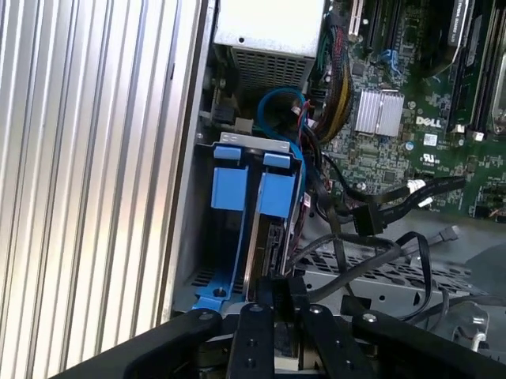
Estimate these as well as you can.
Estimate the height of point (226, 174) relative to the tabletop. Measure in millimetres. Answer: 159 millimetres
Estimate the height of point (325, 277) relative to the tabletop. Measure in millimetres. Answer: 104 millimetres
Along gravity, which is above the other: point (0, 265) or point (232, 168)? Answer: point (232, 168)
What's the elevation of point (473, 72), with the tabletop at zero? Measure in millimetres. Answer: 52 millimetres
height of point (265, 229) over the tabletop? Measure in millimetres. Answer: 154 millimetres
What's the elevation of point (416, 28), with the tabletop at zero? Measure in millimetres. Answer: 29 millimetres
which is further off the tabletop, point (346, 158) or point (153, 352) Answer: point (153, 352)
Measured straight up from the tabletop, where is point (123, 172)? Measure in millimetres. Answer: 0 millimetres
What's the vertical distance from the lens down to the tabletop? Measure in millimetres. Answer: 357 millimetres
